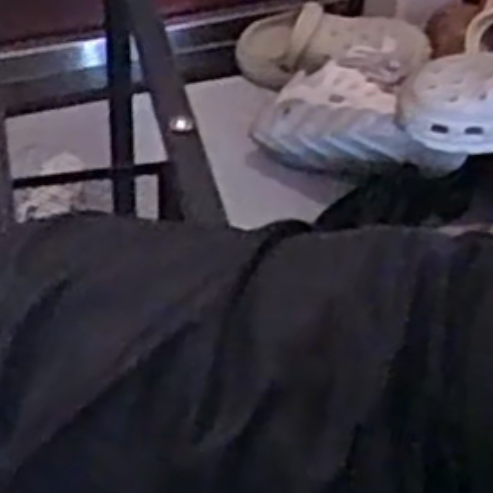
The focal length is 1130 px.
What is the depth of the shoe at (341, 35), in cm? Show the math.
Edge pixels: (234, 51), (428, 38)
Real size parallel to the image plane ≈ 24.1 cm
Size in the image = √((428 − 234)² + (51 − 38)²) = 194 px
Distance from the camera = focal length × real size / size in the image = 1130 × 24.1 / 194 = 140.4 cm
